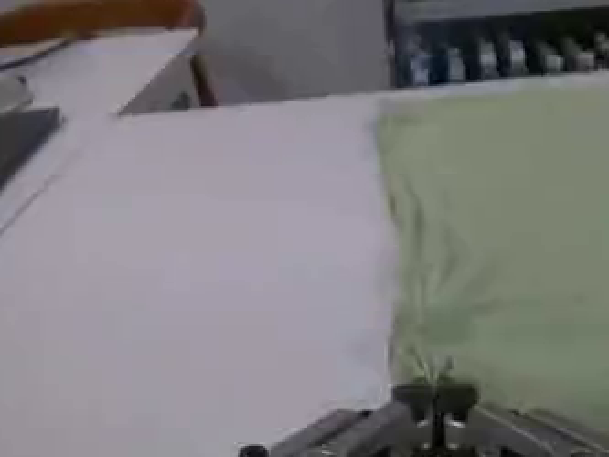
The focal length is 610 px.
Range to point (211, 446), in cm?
27.5
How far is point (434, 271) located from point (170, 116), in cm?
39.7
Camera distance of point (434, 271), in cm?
35.3
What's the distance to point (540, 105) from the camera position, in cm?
54.4
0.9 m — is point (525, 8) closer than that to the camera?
Nope
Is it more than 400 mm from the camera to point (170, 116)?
Yep
